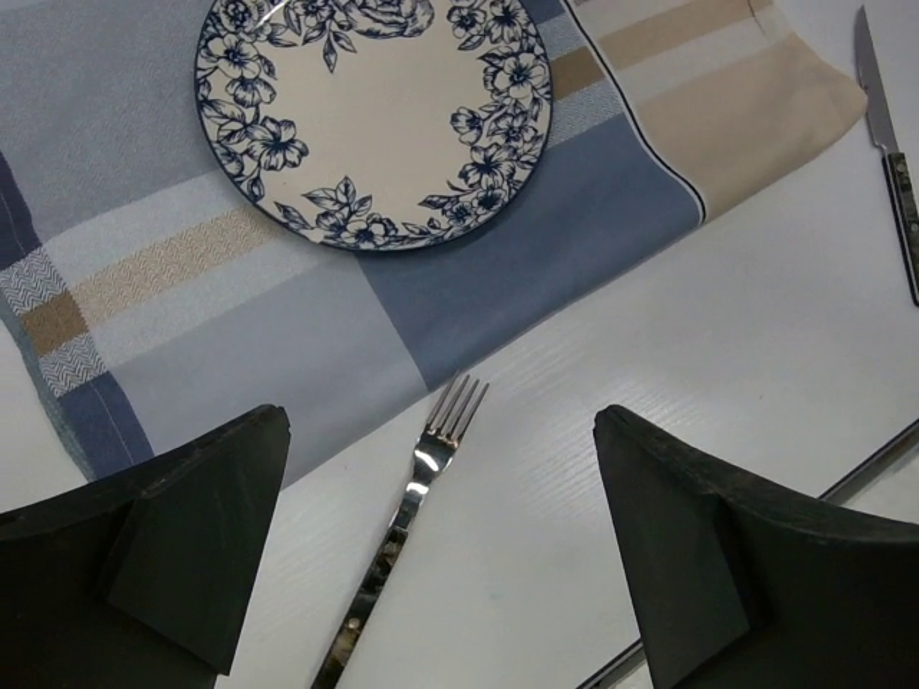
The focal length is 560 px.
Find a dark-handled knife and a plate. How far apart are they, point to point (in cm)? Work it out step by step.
Dark-handled knife: at (869, 72), depth ~ 41.9 cm
Plate: at (381, 125), depth ~ 35.2 cm
Difference in the image plane ~ 36.4 cm
Depth difference = 41.9 - 35.2 = 6.7 cm
Straight-line distance = sqrt(difference in the image plane**2 + depth difference**2) = sqrt(36.4**2 + 6.7**2) = 37.0 cm
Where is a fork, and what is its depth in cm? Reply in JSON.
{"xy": [448, 422], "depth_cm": 34.5}
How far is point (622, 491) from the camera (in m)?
0.128
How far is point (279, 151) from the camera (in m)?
0.340
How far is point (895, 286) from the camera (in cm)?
40.5
